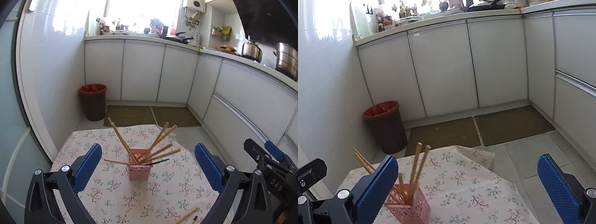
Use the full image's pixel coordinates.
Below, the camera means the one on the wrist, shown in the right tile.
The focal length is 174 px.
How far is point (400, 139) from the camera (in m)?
1.102
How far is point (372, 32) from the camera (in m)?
1.239
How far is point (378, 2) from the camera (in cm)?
139.7
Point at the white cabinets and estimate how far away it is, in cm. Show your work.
Location: (468, 66)
Edges: (416, 74), (472, 64)
Size in the image = sqrt((472 - 416)^2 + (74 - 64)^2) = 57 px
Actual size: about 39.7 cm
Depth = focal length * actual size / size in the image = 174 * 39.7 / 57 = 121.2 cm
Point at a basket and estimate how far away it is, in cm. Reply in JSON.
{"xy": [412, 208], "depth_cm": 30.8}
